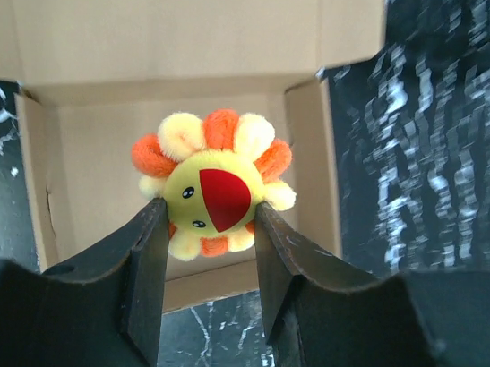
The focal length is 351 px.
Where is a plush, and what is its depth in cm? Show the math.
Position in the image: (213, 193)
Opposite edges: (145, 196), (289, 164)
Apparent size = sqrt((289 - 145)^2 + (196 - 164)^2) = 148 px
Actual size: about 6.0 cm
Depth = focal length * actual size / apparent size = 351 * 6.0 / 148 = 14.2 cm
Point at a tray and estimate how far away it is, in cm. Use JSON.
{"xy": [102, 154], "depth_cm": 31.9}
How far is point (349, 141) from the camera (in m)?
0.42
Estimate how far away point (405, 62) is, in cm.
45.3
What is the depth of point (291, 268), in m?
0.08
